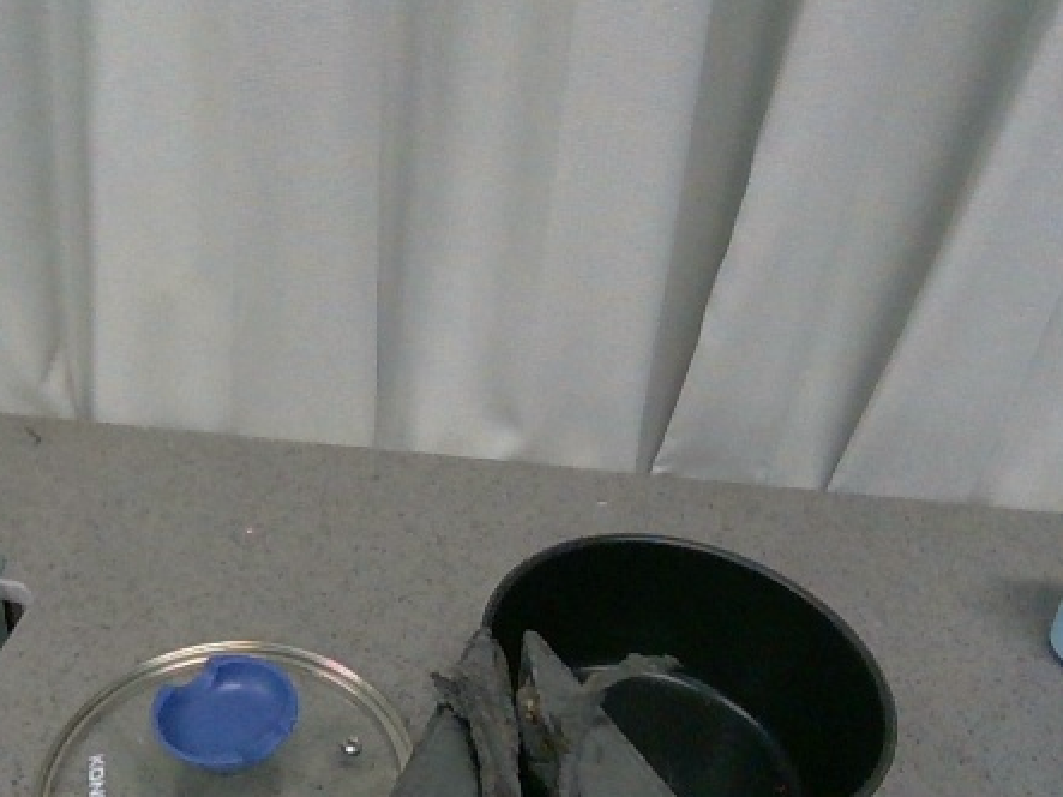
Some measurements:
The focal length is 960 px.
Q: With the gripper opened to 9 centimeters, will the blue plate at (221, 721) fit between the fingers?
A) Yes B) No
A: A) Yes
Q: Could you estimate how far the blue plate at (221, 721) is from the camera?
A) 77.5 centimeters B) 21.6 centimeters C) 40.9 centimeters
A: C) 40.9 centimeters
